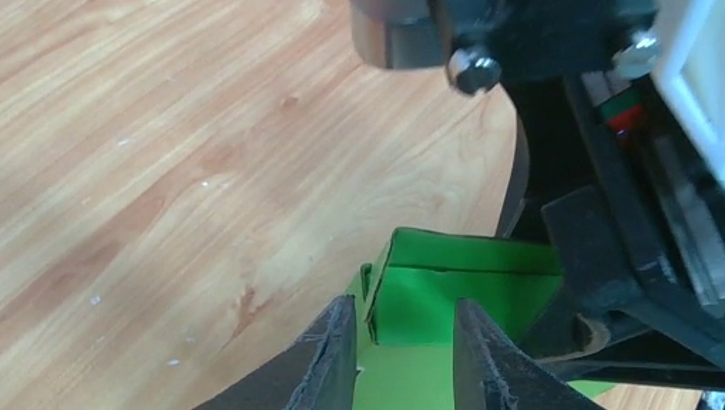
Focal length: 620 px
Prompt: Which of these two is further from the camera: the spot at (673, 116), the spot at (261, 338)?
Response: The spot at (261, 338)

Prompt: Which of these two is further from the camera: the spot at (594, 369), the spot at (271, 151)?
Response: The spot at (271, 151)

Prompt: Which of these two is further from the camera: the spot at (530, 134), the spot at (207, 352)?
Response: The spot at (207, 352)

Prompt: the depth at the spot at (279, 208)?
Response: 292 millimetres

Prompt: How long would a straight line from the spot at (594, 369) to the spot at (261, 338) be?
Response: 143 millimetres

